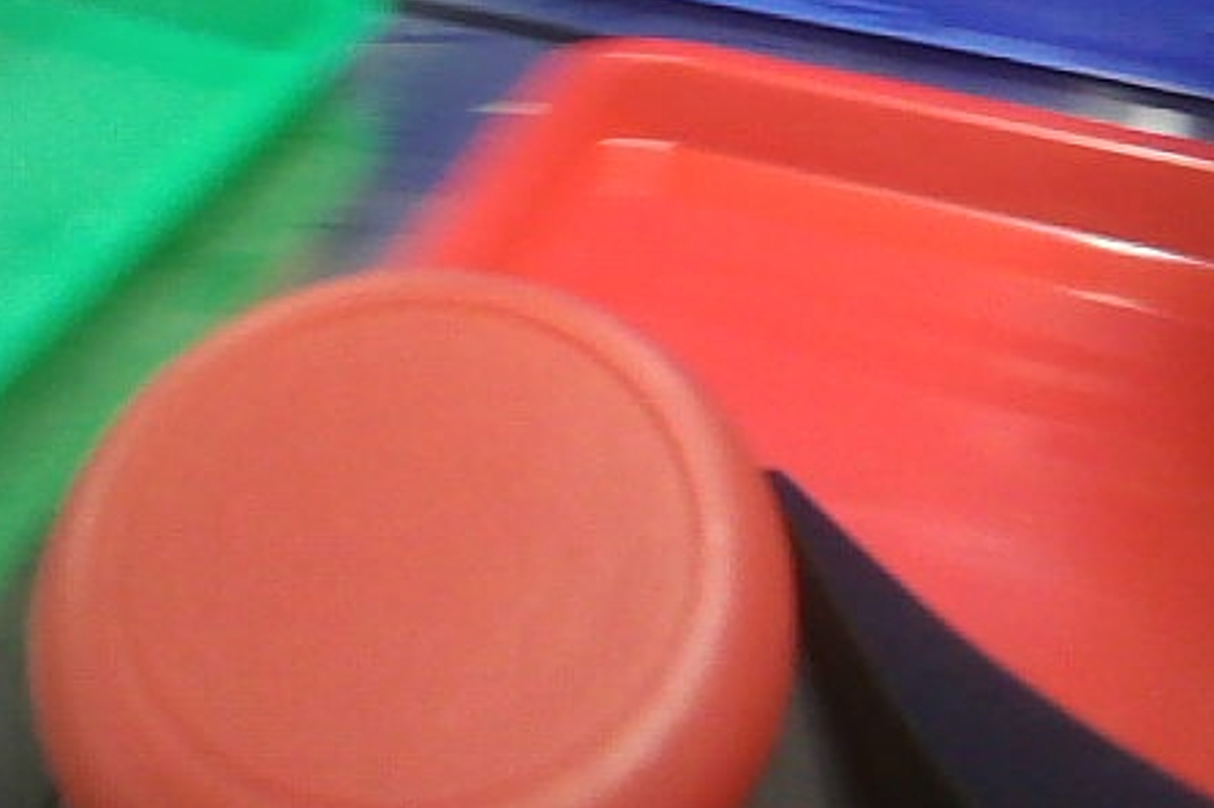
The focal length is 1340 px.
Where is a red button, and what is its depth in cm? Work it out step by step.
Position in the image: (415, 594)
Endpoints: (39, 588), (790, 588)
Apparent size = 790 - 39 = 751 px
True size ≈ 4.6 cm
Depth = focal length × true size / apparent size = 1340 × 4.6 / 751 = 8.2 cm
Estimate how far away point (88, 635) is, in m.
0.078
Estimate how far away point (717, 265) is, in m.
0.410
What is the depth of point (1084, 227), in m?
0.418
